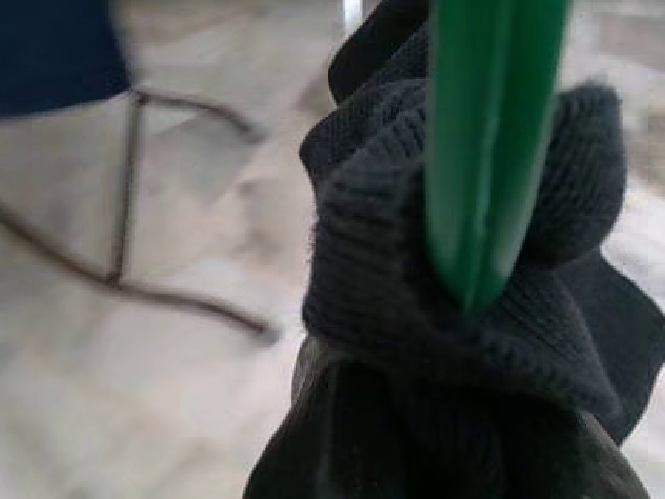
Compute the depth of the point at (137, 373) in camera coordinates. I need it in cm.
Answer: 88.6 centimeters
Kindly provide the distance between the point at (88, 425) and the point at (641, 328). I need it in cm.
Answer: 84.6 centimeters
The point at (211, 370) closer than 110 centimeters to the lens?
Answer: Yes
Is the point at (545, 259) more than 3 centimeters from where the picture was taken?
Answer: Yes
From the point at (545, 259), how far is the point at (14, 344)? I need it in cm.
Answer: 99.1 centimeters
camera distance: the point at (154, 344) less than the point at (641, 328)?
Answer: No
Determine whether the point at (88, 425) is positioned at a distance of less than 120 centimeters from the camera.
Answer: Yes
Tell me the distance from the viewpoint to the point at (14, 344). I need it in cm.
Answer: 92.2 centimeters
